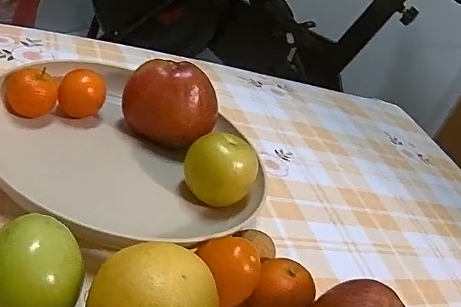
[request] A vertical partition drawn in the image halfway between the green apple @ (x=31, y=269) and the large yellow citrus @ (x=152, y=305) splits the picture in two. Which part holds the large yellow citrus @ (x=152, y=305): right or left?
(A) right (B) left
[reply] (A)
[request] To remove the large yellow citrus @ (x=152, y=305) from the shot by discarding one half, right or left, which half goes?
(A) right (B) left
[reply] (B)
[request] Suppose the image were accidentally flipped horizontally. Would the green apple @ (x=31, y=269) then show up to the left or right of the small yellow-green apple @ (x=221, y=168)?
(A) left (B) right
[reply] (B)
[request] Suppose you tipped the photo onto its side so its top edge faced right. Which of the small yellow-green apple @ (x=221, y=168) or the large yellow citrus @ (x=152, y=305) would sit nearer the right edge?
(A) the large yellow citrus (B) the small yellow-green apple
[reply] (B)
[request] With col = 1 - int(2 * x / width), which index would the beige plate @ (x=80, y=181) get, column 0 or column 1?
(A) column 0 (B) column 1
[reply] (B)
